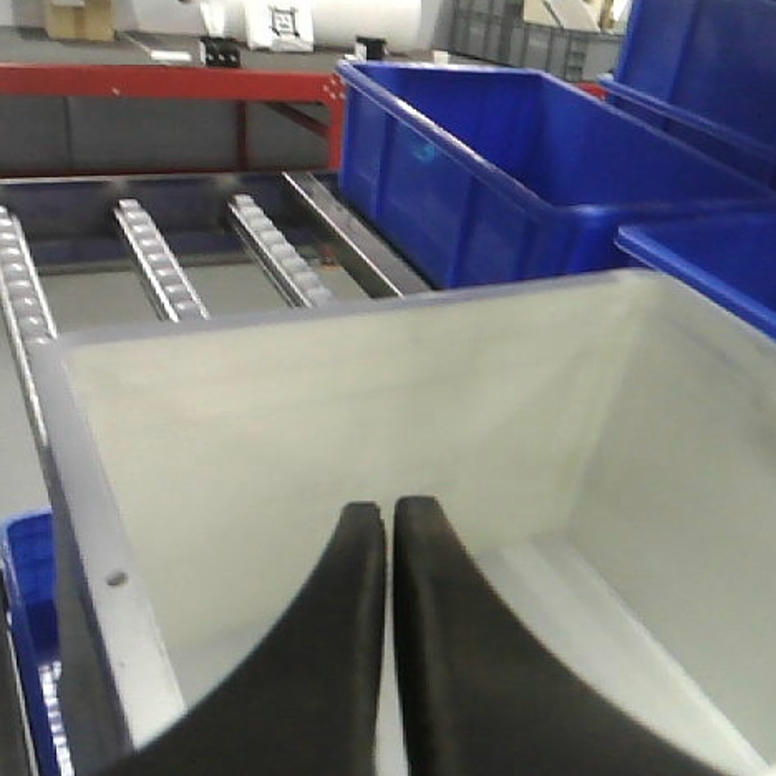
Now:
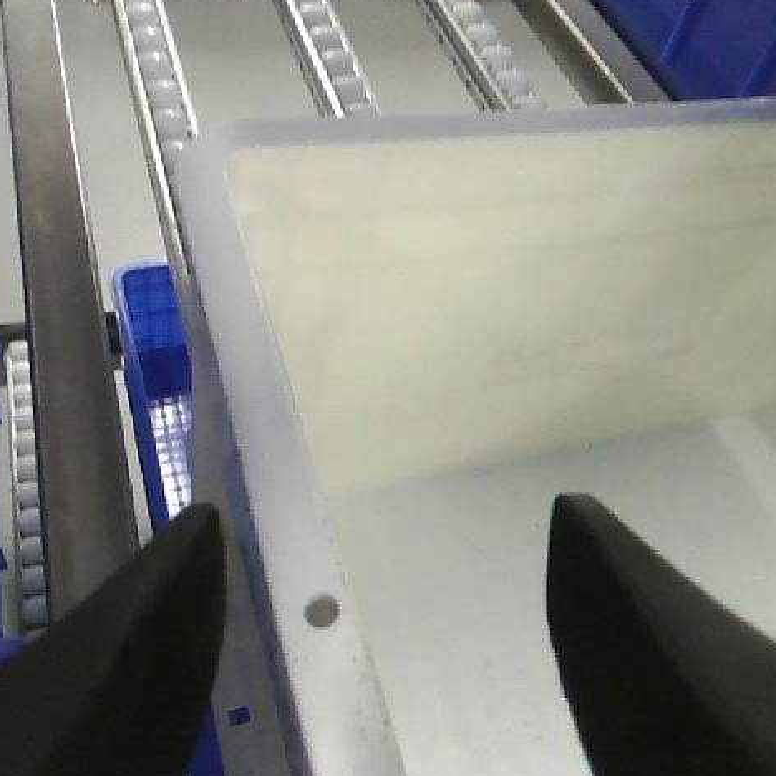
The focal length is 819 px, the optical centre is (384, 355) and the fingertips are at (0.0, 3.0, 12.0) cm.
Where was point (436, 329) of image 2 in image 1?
[240, 473]
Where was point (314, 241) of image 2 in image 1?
[135, 409]
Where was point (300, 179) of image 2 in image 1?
[120, 366]
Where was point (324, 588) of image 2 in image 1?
[118, 568]
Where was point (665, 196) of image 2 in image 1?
[382, 361]
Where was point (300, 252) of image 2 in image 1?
[126, 419]
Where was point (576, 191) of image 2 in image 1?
[318, 361]
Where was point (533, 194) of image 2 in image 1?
[289, 365]
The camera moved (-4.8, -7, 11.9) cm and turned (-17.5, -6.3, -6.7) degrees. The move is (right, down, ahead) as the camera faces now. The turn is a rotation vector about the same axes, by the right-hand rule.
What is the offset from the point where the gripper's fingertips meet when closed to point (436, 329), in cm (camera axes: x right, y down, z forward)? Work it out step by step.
Same point in image 1: (240, 473)
Lens distortion: small
With the camera's turn undone = (240, 473) rotated by (17.5, 6.3, 6.7) degrees = (333, 209)
Shift in y = 209 - 329 = -120 px
Pixels from centre = 209 - 355 = -146 px
Depth = (focal length * move down - pixels from centre * move ahead) / shift = (819 * (-7) - (-146) * 11.9) / (-120) = (-5733 - (-1737.4)) / (-120) = -3995.6 / (-120) = 33.3 cm
Right of the camera = (x - centre x) * depth / focal length = (436 - 384) * 33.3 / 819 = 2.1 cm
Down from the camera = (y - centre y) * depth / focal length = (329 - 355) * 33.3 / 819 = -1.1 cm
From the fingertips = (right, down, depth) - fingertips = (2.1, -1.1, 33.3) - (0.0, 3.0, 12.0) = (2.1, -4.1, 21.3) cm
Between the fingers? no
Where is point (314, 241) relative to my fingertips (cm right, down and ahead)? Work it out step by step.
Same point in image 1: (135, 409)
Lens distortion: small
With the camera's turn undone = (135, 409) rotated by (17.5, 6.3, 6.7) degrees = (235, 132)
Shift in y = 132 - 241 = -109 px
Pixels from centre = 132 - 355 = -223 px
Depth = (focal length * move down - pixels from centre * move ahead) / shift = (819 * (-7) - (-223) * 11.9) / (-109) = (-5733 - (-2653.7)) / (-109) = -3079.3 / (-109) = 28.3 cm
Right of the camera = (x - centre x) * depth / focal length = (314 - 384) * 28.3 / 819 = -2.4 cm
Down from the camera = (y - centre y) * depth / focal length = (241 - 355) * 28.3 / 819 = -3.9 cm
From the fingertips = (right, down, depth) - fingertips = (-2.4, -3.9, 28.3) - (0.0, 3.0, 12.0) = (-2.4, -6.9, 16.3) cm
Between the fingers? no
